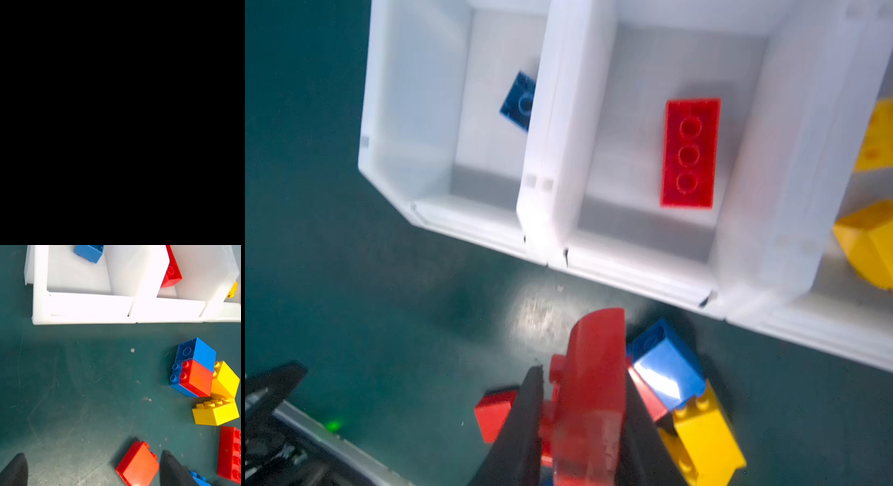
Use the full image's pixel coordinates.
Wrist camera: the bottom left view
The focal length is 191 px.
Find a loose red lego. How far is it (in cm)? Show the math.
Position in the image: (137, 468)
Edge pixels: (124, 456), (153, 477)
Span in pixels = √((153 - 124)² + (477 - 456)²) = 36 px
Physical span ≈ 3.7 cm
Distance = focal length × physical span / span in pixels = 191 × 3.7 / 36 = 19.6 cm
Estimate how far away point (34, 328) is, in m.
0.20
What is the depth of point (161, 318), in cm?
23.7
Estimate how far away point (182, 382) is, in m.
0.24
